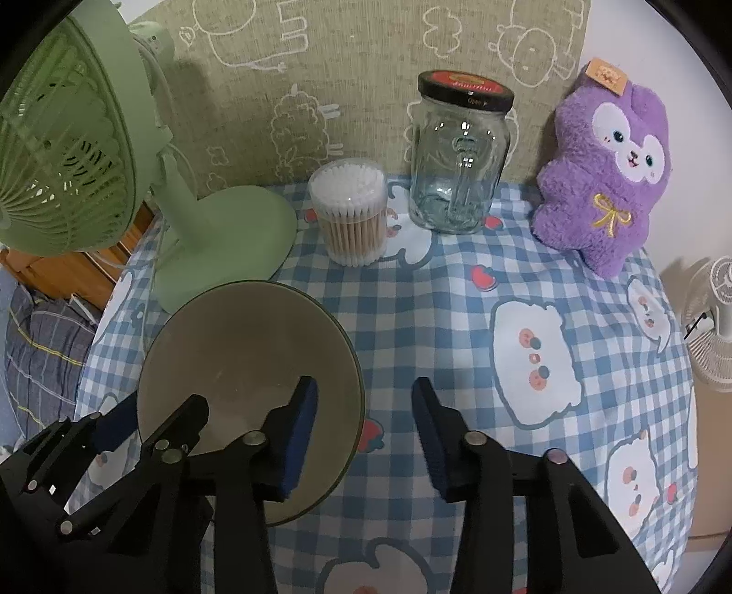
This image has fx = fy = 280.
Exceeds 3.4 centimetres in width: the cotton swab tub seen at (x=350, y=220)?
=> Yes
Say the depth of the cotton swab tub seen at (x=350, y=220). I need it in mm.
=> 188
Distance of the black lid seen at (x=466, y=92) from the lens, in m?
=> 0.129
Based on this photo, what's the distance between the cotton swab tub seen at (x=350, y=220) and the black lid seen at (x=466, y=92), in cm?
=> 12.2
